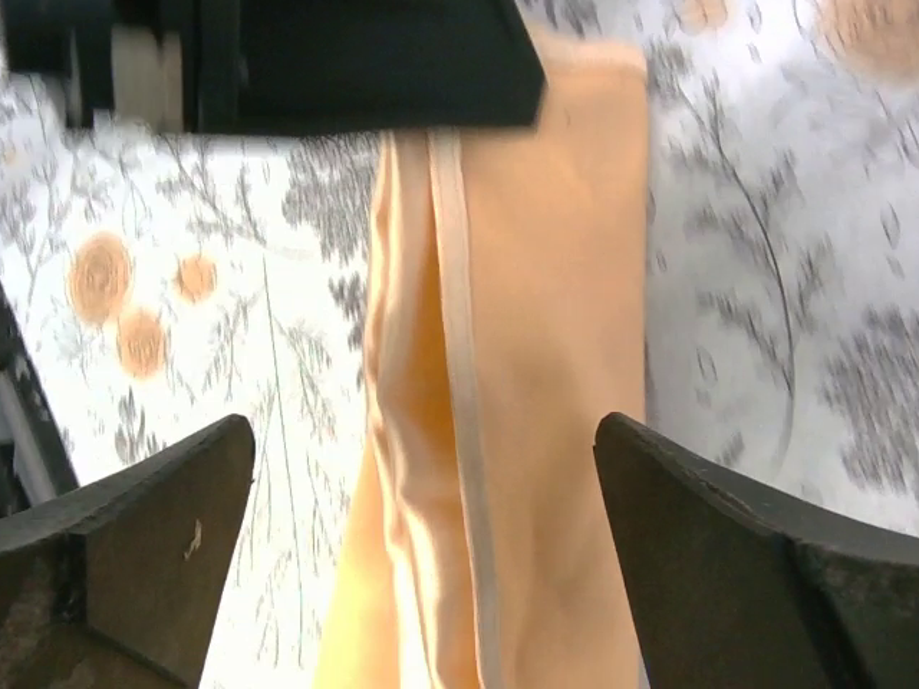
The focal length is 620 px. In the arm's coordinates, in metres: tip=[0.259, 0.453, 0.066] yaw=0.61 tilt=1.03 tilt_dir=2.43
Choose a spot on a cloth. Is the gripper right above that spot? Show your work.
Cloth: at (481, 602)
Where the gripper would land: (424, 427)
Error right in the picture ≈ 0.012 m
Error up in the picture ≈ -0.041 m
Picture right, in the arm's axes = (cos(yaw), sin(yaw)) = (cos(0.61), sin(0.61)) = (0.820, 0.573)
Picture up, in the arm's axes = (-sin(yaw), cos(yaw)) = (-0.573, 0.820)
Move = error right · picture right + error up · picture up = 0.012 · (0.820, 0.573) + (-0.041) · (-0.573, 0.820) = (0.033, -0.027) m
Target = tip + move = (0.259, 0.453) + (0.033, -0.027) = (0.292, 0.426) m
Length of the move = √(0.033² + (-0.027)²) = 0.043 m
Lined up (within 0.02 m)? 0.043 ≥ 0.02, so no
